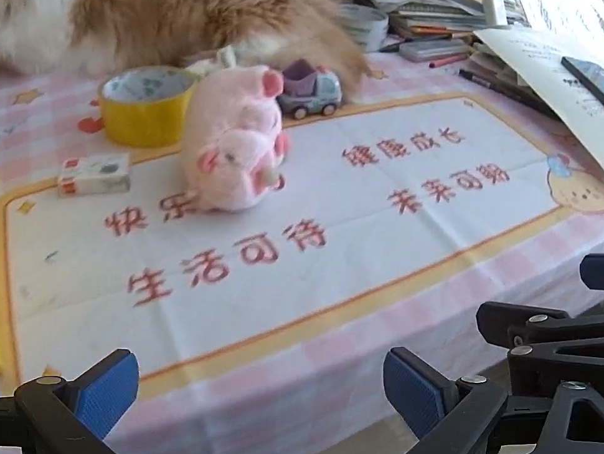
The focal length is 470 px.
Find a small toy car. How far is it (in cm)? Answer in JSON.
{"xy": [314, 93], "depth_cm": 40.5}
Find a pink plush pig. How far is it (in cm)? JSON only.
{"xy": [236, 143], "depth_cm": 29.0}
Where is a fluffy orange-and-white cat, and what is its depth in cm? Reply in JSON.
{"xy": [137, 6], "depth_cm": 46.4}
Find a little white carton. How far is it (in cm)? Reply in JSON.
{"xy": [94, 176], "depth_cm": 32.3}
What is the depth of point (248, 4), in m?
0.443
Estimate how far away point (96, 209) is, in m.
0.318
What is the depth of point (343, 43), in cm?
48.5
